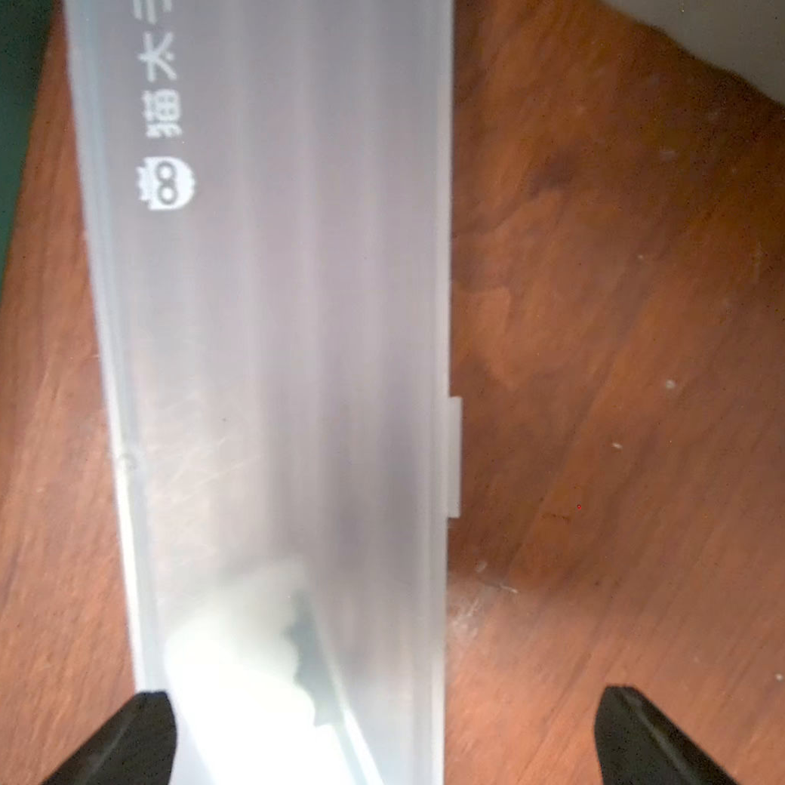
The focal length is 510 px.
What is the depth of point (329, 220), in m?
0.114
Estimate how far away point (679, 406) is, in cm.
12.4
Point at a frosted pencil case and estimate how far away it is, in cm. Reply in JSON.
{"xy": [284, 381], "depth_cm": 12.0}
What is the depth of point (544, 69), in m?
0.110
